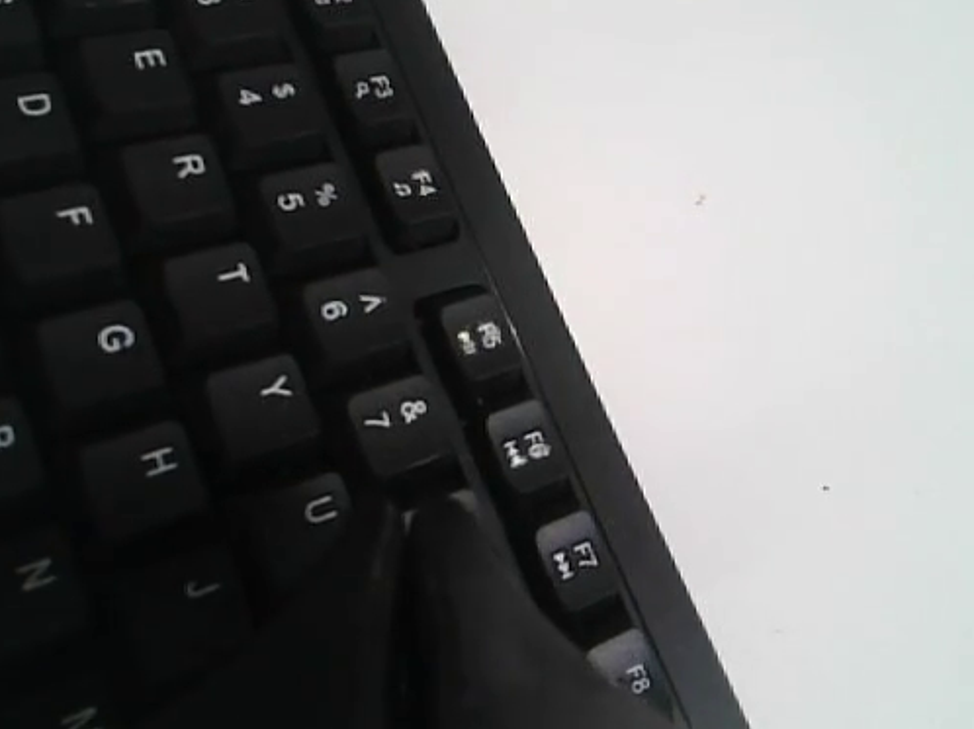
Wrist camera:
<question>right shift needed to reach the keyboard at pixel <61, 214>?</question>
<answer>No</answer>
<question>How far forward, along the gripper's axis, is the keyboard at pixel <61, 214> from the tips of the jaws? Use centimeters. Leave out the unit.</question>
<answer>3.8</answer>
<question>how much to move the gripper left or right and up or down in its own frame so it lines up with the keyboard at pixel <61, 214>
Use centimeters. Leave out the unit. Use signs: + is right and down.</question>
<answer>-4.9, -4.3</answer>
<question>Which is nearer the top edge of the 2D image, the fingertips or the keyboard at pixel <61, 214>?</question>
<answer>The keyboard at pixel <61, 214></answer>
